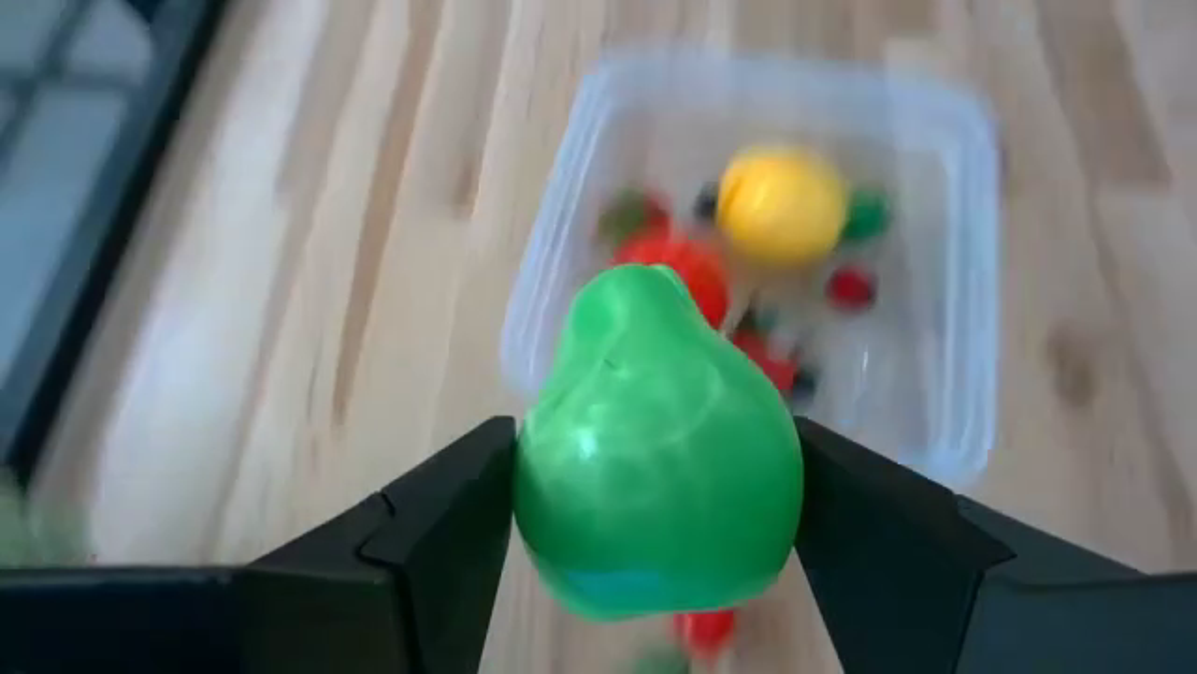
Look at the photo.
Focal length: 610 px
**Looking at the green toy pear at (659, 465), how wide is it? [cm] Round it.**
Approximately 4 centimeters.

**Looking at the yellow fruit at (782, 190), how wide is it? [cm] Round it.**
Approximately 6 centimeters.

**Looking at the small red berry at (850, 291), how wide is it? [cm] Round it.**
Approximately 2 centimeters.

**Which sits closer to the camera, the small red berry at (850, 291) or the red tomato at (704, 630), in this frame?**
The red tomato.

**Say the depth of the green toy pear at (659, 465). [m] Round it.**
Approximately 0.08 meters.

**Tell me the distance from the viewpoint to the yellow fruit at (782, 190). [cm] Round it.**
Approximately 26 centimeters.

